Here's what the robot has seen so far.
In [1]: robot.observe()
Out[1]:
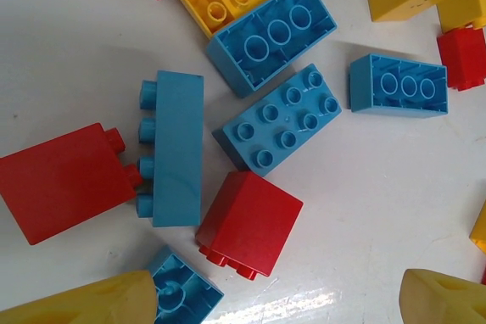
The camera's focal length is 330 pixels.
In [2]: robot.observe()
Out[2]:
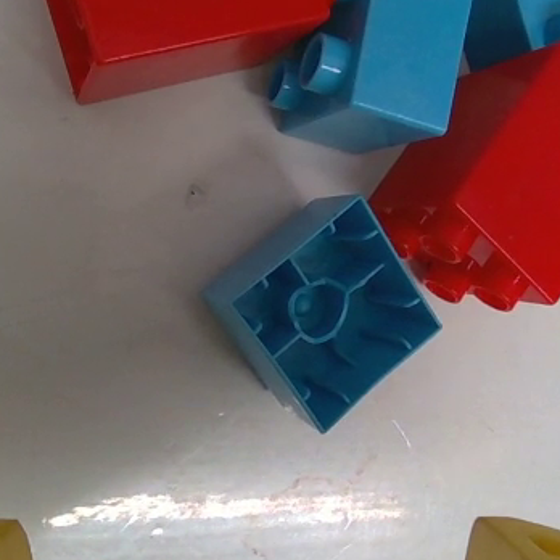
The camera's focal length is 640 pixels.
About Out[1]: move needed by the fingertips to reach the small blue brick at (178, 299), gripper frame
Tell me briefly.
It's 4.4 cm left, 4.8 cm down and 3.8 cm forward.
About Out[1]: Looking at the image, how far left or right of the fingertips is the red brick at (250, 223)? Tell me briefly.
Roughly 1.1 cm left.
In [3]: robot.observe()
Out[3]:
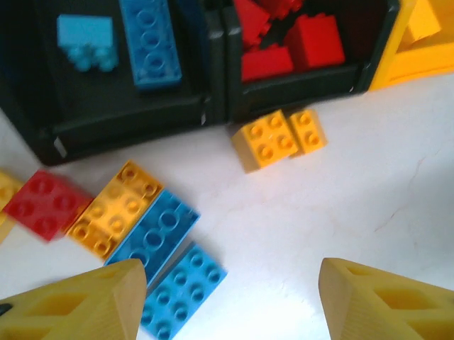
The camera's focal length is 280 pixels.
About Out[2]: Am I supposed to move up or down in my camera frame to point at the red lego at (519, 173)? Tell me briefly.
Nudge it up.
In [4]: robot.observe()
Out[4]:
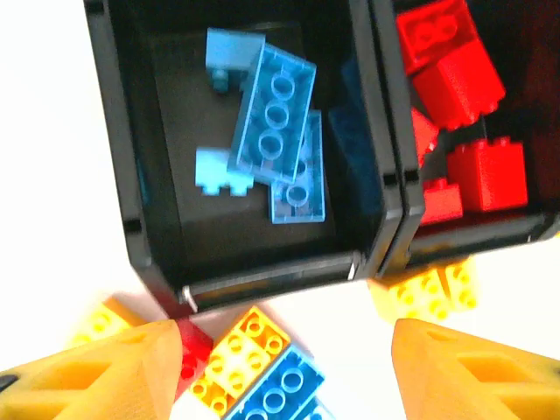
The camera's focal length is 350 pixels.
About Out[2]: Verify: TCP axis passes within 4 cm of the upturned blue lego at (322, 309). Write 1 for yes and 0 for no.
1
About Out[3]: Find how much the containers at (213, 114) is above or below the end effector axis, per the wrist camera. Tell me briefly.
That's 2.4 cm up, gripper frame.
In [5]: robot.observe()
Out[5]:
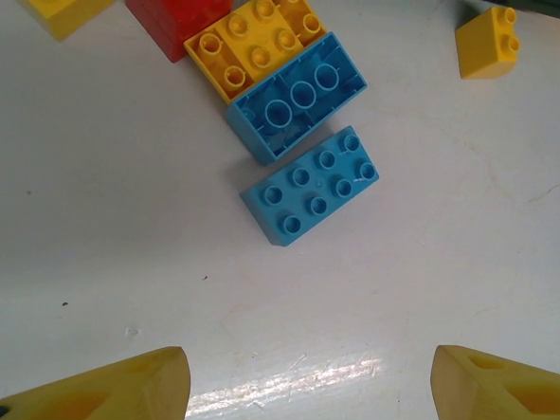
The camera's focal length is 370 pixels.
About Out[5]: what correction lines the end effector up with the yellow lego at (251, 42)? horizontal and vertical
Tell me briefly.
2.6 cm left and 7.4 cm up, then it's aligned.
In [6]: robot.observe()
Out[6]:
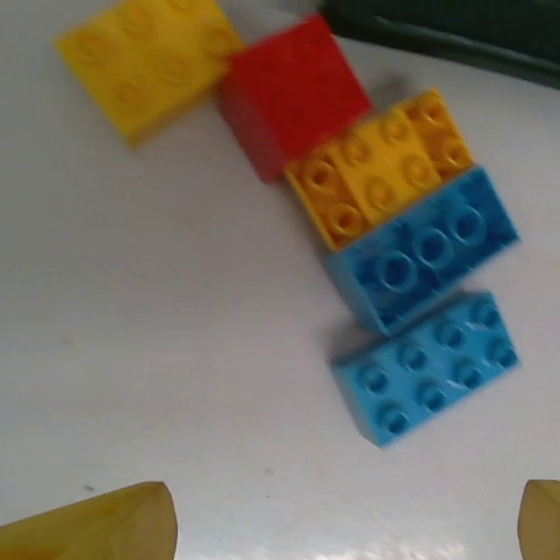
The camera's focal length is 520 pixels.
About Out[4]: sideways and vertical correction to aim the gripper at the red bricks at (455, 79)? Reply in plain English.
10.4 cm right and 5.4 cm up to line up with the red bricks at (455, 79).
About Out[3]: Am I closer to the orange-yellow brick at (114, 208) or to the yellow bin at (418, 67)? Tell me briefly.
That's the orange-yellow brick.
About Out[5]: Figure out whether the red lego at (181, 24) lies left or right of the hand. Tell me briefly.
Left, judging by the image.
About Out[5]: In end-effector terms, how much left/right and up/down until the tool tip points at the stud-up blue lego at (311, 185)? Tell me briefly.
Slide 0.1 cm right and 1.2 cm up.
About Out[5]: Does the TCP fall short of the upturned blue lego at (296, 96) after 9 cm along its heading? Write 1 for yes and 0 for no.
1
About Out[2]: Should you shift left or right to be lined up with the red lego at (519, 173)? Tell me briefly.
The red lego at (519, 173)? right.
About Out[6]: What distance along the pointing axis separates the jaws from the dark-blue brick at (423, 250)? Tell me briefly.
10.4 cm ahead.
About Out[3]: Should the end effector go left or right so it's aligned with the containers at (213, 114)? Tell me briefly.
My answer: left.
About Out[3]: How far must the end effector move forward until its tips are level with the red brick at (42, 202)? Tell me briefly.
The red brick at (42, 202): 6.7 cm.
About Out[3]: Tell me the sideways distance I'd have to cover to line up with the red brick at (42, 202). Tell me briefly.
11.0 cm left, roughly.
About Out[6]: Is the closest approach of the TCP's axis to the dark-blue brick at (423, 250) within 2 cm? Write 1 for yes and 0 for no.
0
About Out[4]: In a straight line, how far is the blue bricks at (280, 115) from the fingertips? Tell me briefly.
roughly 11.9 cm
